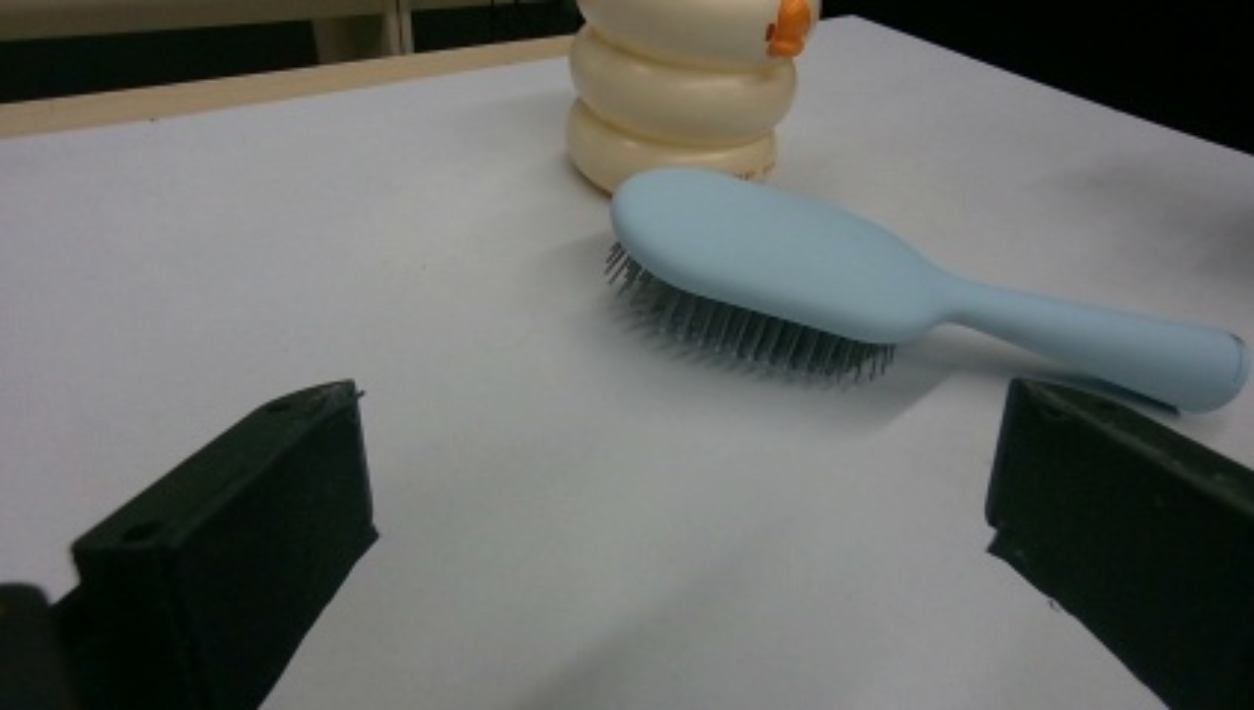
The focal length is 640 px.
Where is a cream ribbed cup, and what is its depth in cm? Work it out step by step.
Pixel: (681, 90)
Opposite edges: (578, 96), (794, 96)
Size in pixels = 794 - 578 = 216 px
Actual size ~ 9.3 cm
Depth = focal length * actual size / size in pixels = 640 * 9.3 / 216 = 27.6 cm
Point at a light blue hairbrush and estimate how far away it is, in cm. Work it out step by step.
Pixel: (829, 273)
Opposite edges: (615, 236), (1231, 395)
Size in pixels = sqrt((1231 - 615)**2 + (395 - 236)**2) = 636 px
Actual size ~ 22.2 cm
Depth = focal length * actual size / size in pixels = 640 * 22.2 / 636 = 22.3 cm
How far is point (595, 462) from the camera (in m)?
0.190
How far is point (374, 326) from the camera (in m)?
0.219
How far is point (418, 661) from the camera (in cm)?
14.2
